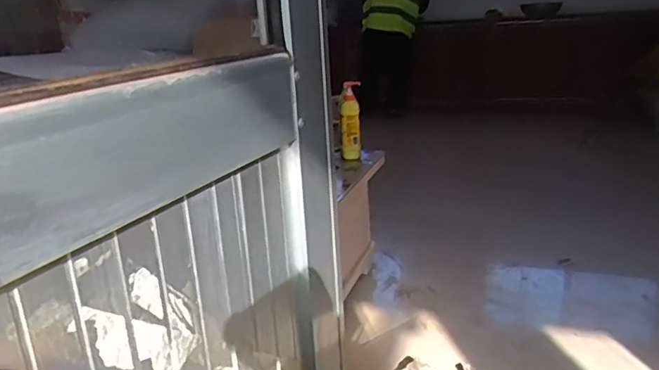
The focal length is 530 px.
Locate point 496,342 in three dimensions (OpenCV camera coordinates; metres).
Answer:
(0.505, 0.477, 1.638)

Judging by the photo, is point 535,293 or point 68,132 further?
point 535,293

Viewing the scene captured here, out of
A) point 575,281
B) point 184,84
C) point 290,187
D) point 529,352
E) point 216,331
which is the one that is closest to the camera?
point 184,84

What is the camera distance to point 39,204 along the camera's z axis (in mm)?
245

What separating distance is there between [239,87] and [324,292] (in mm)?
252

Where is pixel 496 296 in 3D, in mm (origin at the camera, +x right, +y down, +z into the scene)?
(586, 393, 1907)

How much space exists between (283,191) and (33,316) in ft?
0.809

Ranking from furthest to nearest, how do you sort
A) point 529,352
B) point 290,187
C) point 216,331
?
point 529,352 > point 290,187 > point 216,331

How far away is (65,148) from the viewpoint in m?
0.253

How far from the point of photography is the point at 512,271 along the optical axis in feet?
6.316

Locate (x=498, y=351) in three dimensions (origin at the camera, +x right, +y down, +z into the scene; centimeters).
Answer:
(51.1, 50.5, 164.4)

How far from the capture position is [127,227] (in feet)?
0.998

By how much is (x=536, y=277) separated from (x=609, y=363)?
0.520 m

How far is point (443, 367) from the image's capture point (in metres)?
1.458

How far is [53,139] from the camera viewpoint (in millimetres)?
247

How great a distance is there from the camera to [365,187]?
192.7 centimetres

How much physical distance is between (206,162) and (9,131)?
14.5 centimetres

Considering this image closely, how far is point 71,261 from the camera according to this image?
0.272 metres

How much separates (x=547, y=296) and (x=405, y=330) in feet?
1.784

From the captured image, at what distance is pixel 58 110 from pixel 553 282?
187.1 cm

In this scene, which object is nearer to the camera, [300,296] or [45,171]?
[45,171]

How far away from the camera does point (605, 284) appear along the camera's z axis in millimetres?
1740

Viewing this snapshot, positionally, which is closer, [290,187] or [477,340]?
[290,187]
